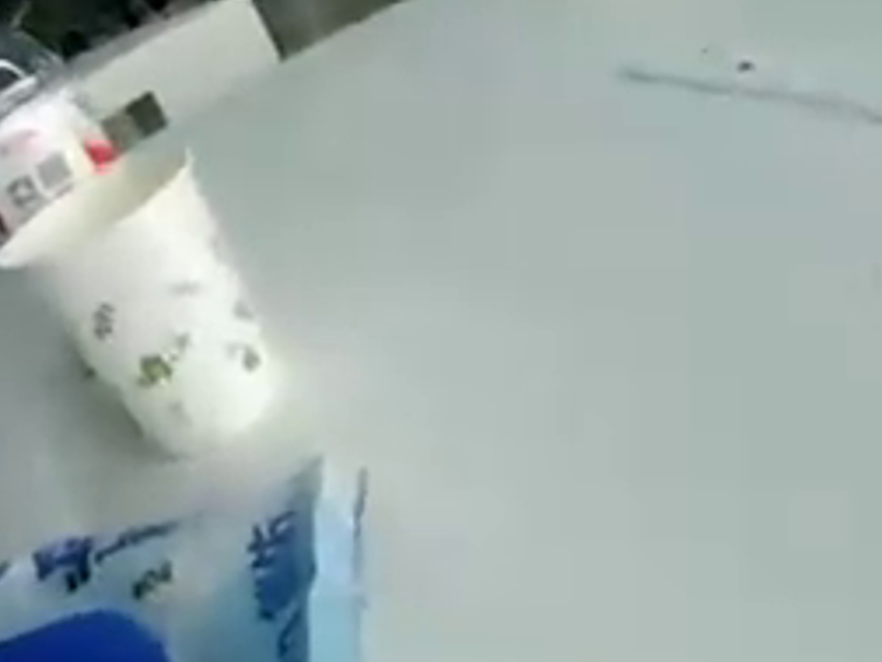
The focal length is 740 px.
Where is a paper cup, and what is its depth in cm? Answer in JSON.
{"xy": [141, 285], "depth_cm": 18.9}
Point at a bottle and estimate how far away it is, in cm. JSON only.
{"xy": [26, 138], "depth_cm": 23.3}
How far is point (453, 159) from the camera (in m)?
0.328
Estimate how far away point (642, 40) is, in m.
0.367
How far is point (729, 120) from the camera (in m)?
0.259
